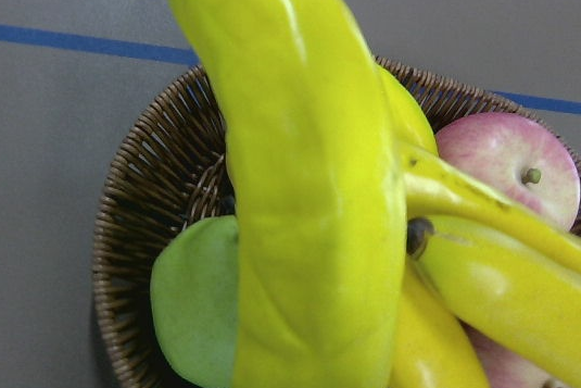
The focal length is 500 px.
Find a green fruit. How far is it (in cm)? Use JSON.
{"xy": [193, 282], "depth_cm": 20.5}
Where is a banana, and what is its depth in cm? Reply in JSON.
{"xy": [527, 301], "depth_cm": 17.9}
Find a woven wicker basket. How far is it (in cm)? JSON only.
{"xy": [167, 182], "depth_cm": 27.1}
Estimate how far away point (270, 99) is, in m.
0.114
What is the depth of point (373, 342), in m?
0.116
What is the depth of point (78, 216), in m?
0.271
